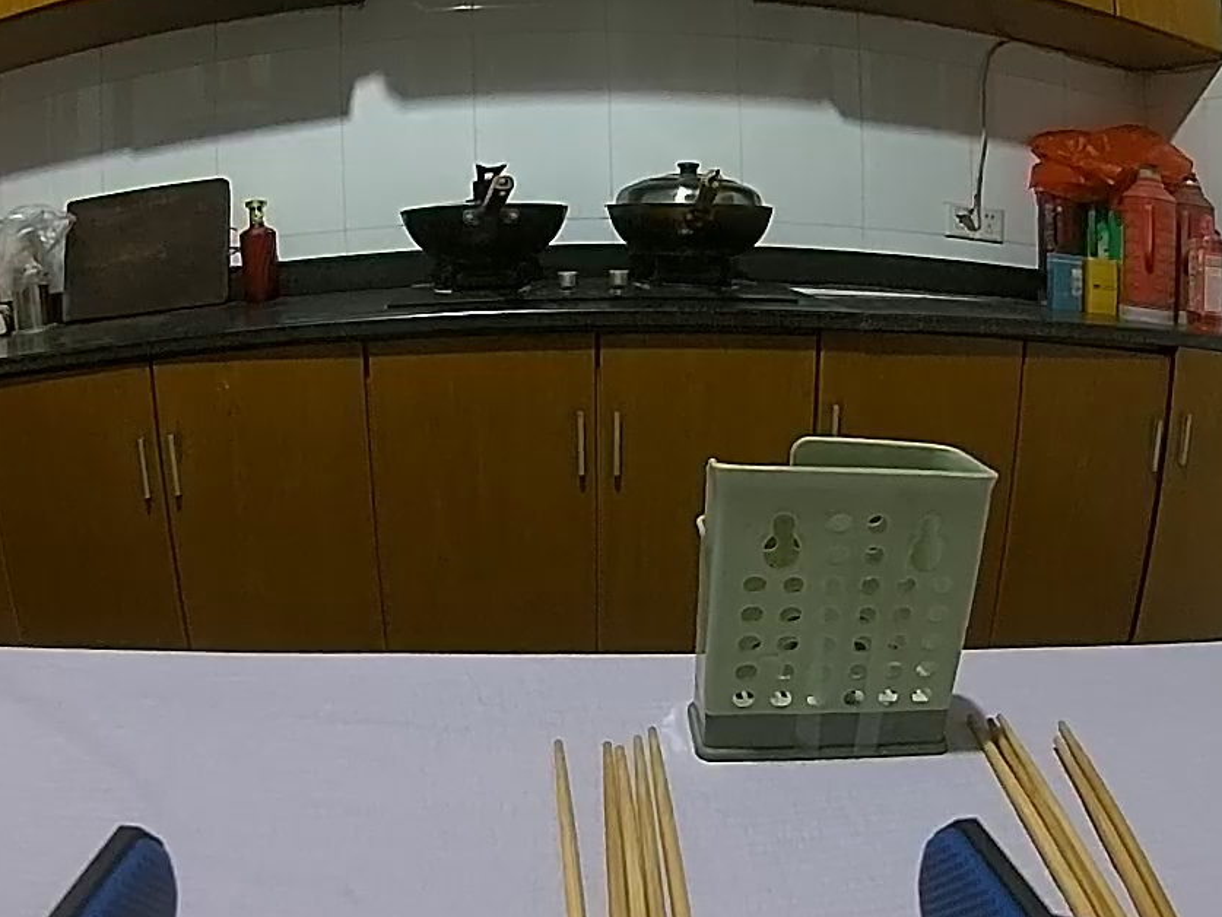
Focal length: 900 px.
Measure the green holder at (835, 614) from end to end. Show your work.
True size ≈ 16.1 cm
Opposite edges: (832, 757), (852, 438)
Size in pixels = √((852 - 832)² + (757 - 438)²) = 320 px
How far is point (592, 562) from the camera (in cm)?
159.3
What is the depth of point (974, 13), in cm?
161.0
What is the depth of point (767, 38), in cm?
177.2
